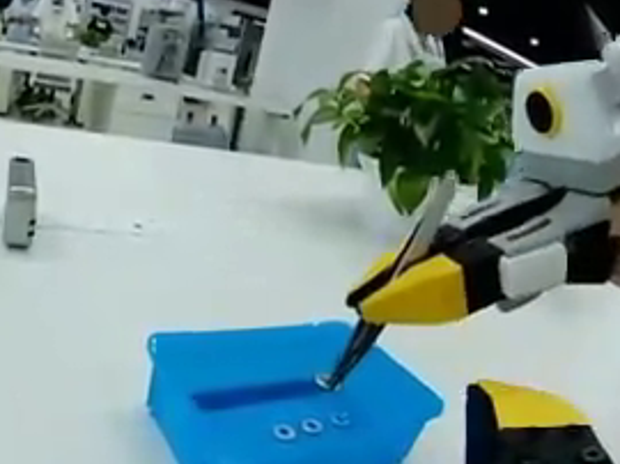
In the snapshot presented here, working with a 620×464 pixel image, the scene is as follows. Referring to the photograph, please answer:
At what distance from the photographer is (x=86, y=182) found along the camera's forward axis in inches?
26.98

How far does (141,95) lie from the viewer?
2497 mm

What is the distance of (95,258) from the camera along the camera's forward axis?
0.470m

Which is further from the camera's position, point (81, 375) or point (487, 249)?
point (81, 375)

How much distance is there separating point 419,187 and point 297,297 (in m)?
0.312

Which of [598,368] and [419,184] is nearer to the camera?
[598,368]

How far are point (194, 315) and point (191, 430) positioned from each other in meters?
0.206

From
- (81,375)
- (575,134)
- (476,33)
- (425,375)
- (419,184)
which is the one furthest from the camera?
(476,33)

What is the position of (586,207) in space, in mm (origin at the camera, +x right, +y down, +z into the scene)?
(136, -6, 209)

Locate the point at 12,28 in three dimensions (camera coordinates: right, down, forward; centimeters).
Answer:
(-299.1, -201.2, 392.1)

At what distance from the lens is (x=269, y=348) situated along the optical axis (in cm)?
34.5

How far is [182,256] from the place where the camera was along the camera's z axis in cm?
54.8

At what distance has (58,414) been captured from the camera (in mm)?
259

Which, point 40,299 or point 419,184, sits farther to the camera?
point 419,184

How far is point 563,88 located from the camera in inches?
8.31

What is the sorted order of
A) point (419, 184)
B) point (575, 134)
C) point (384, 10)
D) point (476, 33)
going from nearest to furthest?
point (575, 134) → point (419, 184) → point (384, 10) → point (476, 33)

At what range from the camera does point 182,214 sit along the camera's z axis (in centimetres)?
67.5

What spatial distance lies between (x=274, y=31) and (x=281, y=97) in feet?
1.951

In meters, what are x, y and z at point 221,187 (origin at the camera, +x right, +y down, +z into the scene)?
(-0.161, -0.081, 0.876)

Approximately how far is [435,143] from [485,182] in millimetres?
121

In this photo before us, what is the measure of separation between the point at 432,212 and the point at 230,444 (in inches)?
7.42

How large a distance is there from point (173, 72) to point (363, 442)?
323.6 centimetres

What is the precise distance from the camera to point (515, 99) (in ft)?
0.809
